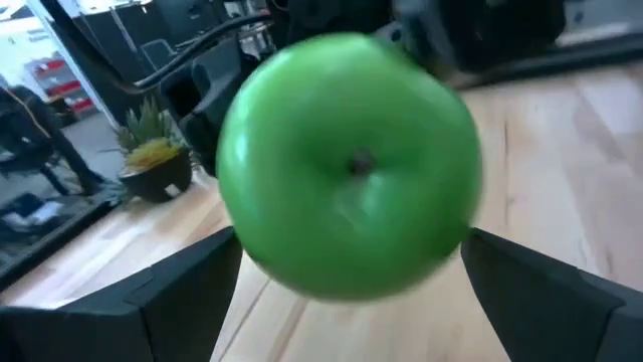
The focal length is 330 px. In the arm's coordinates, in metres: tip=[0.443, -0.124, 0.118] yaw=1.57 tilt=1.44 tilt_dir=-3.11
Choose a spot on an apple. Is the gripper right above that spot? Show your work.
Apple: pixel (352, 166)
Going straight down, the gripper lands at: (354, 241)
Error right in the picture ≈ 0.005 m
Error up in the picture ≈ -0.009 m, ignoring height (the point only appears above the landing spot because of the viewpoint)
Picture right, in the arm's axes = (cos(yaw), sin(yaw)) = (cos(1.57), sin(1.57)) = (0.001, 1.000)
Picture up, in the arm's axes = (-sin(yaw), cos(yaw)) = (-1.000, 0.001)
Move = error right · picture right + error up · picture up = 0.005 · (0.001, 1.000) + (-0.009) · (-1.000, 0.001) = (0.009, 0.005) m
Goal = tip + move = (0.443, -0.124) + (0.009, 0.005) = (0.452, -0.119) m
Length of the move = √(0.009² + 0.005²) = 0.010 m
Lined up (within 0.02 m)? 0.010 < 0.02, so yes
